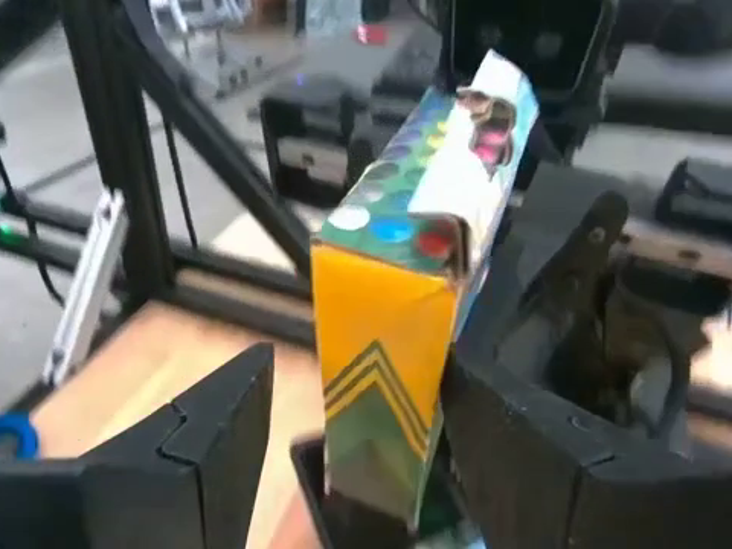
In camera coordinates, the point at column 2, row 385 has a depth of 130.1 cm.
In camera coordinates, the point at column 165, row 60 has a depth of 30.1 cm.
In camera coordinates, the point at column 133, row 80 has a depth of 31.5 cm.
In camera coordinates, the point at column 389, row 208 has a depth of 9.3 cm.
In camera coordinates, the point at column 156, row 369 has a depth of 36.2 cm.
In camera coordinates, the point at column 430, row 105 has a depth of 11.9 cm.
